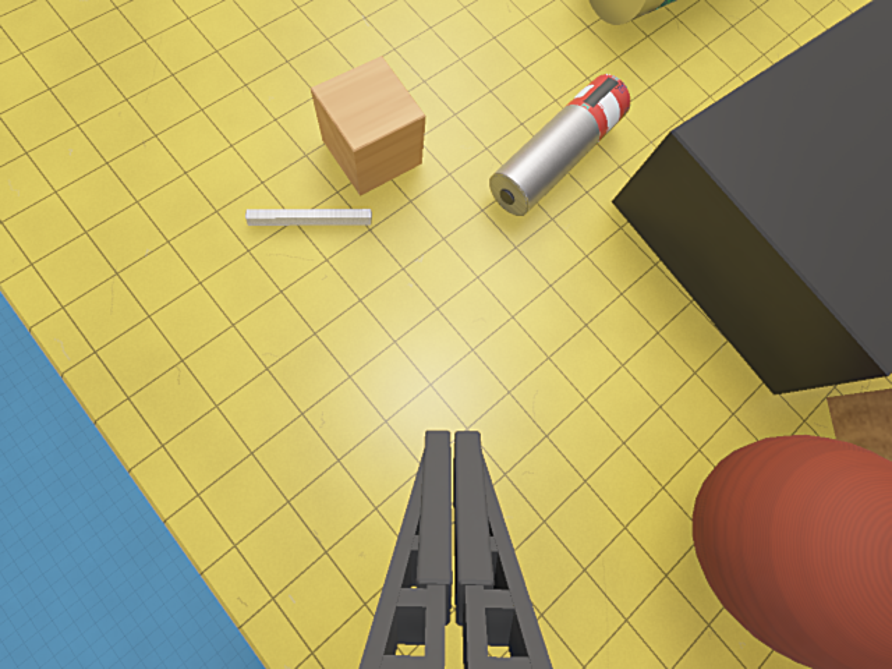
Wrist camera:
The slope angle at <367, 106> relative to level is 0°.
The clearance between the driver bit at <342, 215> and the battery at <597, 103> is 49 mm.
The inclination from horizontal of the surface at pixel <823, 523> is 37°.
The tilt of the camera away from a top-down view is 16°.
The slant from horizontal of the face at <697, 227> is 90°.
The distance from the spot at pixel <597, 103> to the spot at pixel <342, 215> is 114 mm.
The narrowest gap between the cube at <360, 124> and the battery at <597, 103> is 30 mm.
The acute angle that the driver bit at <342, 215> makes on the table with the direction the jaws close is 5°.
